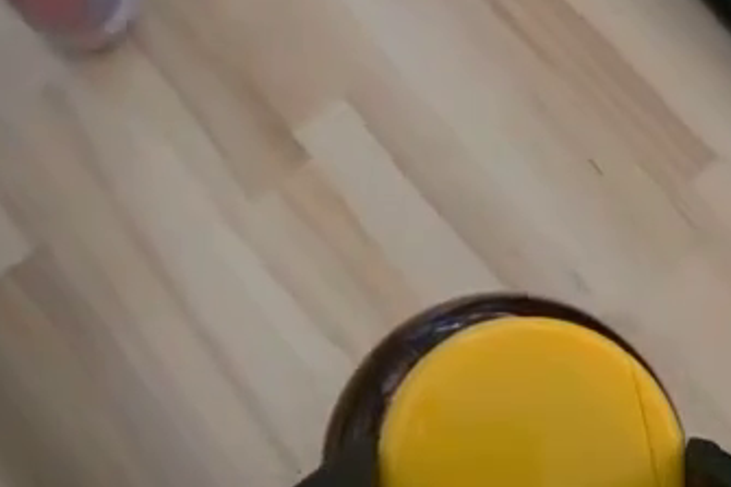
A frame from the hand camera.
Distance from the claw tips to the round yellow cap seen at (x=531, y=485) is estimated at 0.009 meters.
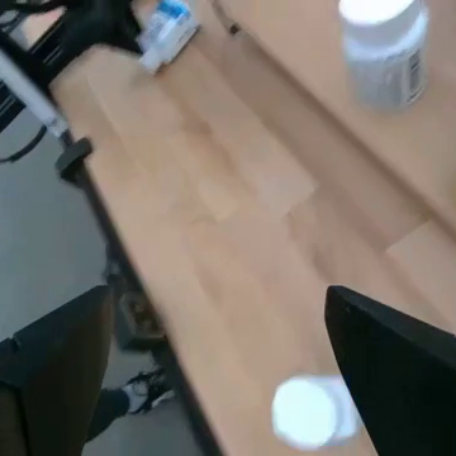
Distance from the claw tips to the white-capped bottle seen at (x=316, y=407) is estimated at 0.169 meters.
